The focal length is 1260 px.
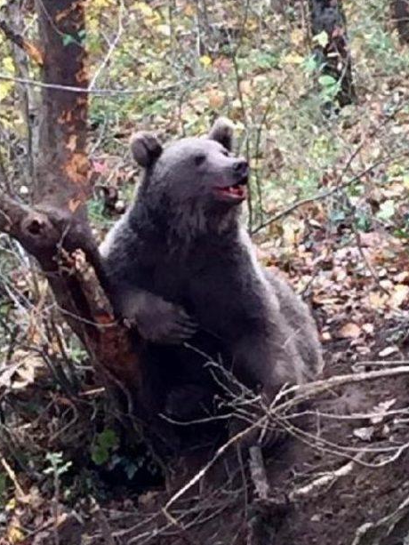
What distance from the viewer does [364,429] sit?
563 centimetres

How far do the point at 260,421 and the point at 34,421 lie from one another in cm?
200

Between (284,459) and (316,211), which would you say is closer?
(284,459)

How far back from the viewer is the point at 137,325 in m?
5.90

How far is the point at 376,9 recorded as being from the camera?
1312cm

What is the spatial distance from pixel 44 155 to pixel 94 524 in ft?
5.93

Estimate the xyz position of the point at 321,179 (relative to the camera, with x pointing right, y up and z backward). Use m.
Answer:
(0.83, 0.66, -8.91)

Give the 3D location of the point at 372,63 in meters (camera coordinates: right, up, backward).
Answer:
(1.61, 1.99, -12.01)

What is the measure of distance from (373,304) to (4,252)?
2.23 metres

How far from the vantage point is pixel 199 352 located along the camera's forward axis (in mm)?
6130

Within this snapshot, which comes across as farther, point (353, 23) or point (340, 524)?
point (353, 23)

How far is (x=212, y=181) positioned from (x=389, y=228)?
243 centimetres

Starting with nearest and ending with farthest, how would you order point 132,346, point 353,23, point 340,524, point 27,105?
point 340,524 < point 132,346 < point 27,105 < point 353,23

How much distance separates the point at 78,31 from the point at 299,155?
3885 mm

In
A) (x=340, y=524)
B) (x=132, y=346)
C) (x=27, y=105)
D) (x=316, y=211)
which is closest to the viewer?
(x=340, y=524)

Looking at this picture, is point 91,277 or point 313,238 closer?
point 91,277

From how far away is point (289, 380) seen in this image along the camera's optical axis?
19.8ft

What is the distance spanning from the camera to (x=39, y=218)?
5247mm

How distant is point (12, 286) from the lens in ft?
22.7

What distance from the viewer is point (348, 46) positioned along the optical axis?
11.6 metres

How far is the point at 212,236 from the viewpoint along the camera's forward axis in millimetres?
6104

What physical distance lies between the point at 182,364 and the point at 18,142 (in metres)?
2.41

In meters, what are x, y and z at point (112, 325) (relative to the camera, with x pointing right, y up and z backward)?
(-0.42, -0.24, -5.79)
